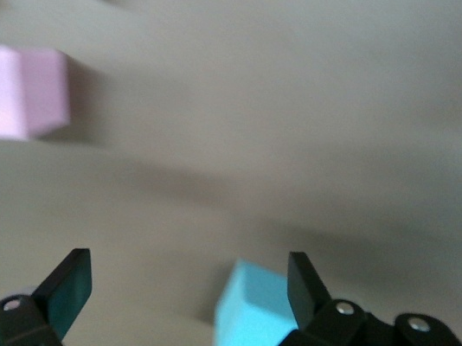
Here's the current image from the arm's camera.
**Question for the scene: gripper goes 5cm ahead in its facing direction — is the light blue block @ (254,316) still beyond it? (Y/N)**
Y

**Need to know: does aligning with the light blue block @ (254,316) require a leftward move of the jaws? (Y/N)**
N

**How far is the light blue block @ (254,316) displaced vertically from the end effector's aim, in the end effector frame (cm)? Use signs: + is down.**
7.3

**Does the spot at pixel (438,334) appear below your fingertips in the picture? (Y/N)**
Y

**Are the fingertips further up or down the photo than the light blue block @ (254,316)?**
up

